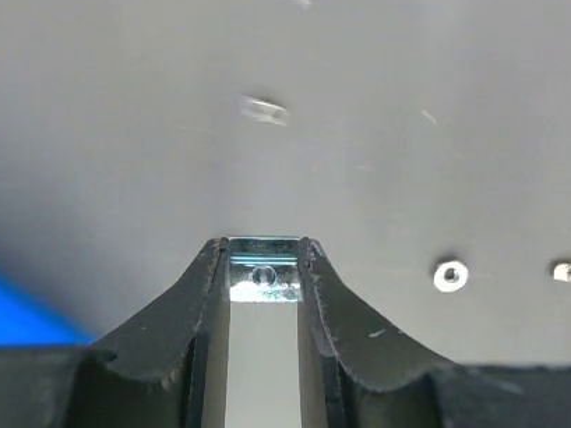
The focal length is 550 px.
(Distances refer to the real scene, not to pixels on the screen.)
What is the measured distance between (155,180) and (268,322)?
0.284ft

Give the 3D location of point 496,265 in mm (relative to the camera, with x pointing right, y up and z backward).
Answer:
(100, -24, -266)

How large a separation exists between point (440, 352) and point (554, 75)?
0.140 meters

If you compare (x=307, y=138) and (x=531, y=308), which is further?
(x=531, y=308)

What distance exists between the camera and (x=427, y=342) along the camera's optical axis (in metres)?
0.273

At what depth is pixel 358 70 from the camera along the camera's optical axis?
0.785 feet

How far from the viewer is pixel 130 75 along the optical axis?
233 mm

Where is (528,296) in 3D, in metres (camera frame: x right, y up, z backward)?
(0.117, -0.040, -0.271)

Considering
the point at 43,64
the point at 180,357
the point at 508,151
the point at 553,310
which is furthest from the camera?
the point at 553,310

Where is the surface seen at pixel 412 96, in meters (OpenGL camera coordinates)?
(0.057, 0.053, -0.244)

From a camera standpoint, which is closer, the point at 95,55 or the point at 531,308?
the point at 95,55

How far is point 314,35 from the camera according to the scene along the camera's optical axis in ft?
0.769

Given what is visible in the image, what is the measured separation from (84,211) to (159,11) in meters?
0.095

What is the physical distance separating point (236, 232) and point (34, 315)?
99mm

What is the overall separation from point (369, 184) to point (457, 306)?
0.075m

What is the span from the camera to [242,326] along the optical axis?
26.4 cm

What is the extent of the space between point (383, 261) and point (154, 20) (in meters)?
0.151

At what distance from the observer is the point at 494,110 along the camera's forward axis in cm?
24.8

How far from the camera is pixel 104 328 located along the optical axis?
25.9cm

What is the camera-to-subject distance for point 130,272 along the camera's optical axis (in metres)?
0.254

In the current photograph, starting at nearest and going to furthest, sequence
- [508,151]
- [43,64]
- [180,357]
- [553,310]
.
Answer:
[180,357], [43,64], [508,151], [553,310]

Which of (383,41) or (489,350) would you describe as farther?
(489,350)

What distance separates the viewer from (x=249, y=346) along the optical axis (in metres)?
0.267
